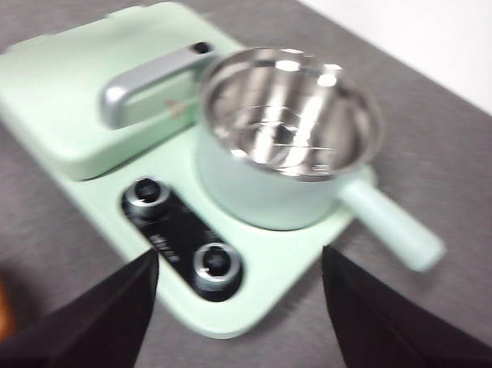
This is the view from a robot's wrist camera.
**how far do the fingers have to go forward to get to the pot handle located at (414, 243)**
0.133 m forward.

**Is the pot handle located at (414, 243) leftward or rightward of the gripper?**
For the pot handle located at (414, 243), it's right.

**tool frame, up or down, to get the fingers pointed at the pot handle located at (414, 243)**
Move down.

